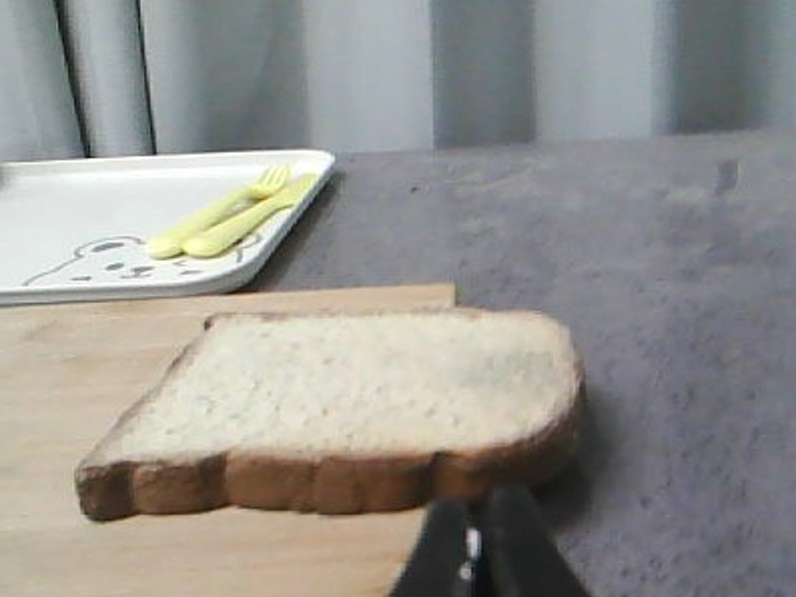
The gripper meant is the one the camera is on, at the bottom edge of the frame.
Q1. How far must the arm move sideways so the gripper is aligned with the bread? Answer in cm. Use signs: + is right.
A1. -4.3

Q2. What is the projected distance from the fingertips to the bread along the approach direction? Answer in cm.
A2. 16.6

